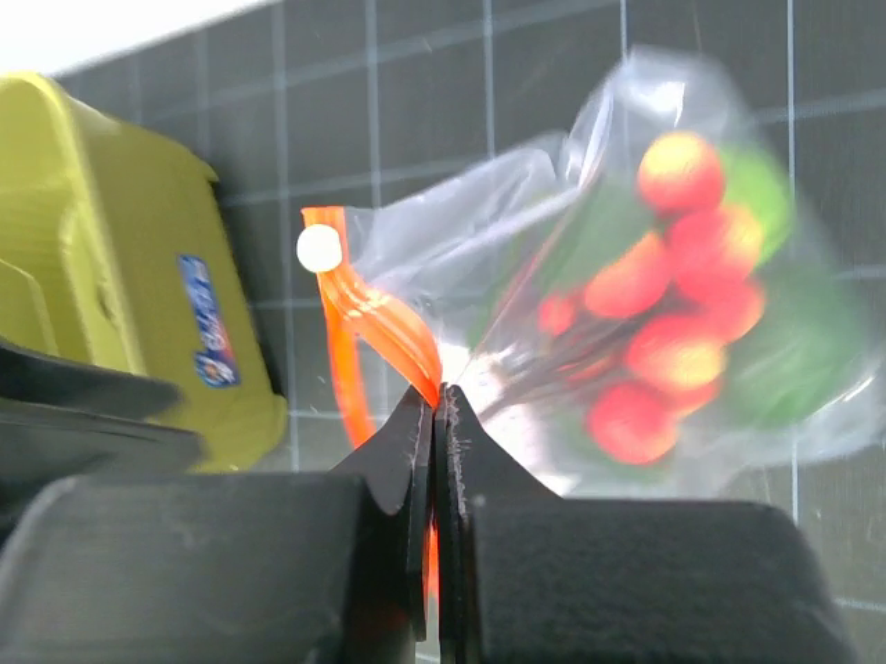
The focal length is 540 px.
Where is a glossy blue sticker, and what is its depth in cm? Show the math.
Location: (216, 365)
Edges: (188, 256), (221, 386)
Apparent span = √((221 − 188)² + (386 − 256)²) = 134 px
Real span ≈ 11.8 cm
Distance = focal length × real span ÷ apparent span = 540 × 11.8 ÷ 134 = 47.6 cm
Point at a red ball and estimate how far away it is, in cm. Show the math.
Location: (631, 422)
Edges: (602, 394), (663, 455)
Apparent span = √((663 − 602)² + (455 − 394)²) = 86 px
Real span ≈ 5.7 cm
Distance = focal length × real span ÷ apparent span = 540 × 5.7 ÷ 86 = 35.8 cm
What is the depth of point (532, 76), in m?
0.422
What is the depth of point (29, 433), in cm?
18.2
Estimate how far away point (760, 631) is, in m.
0.029
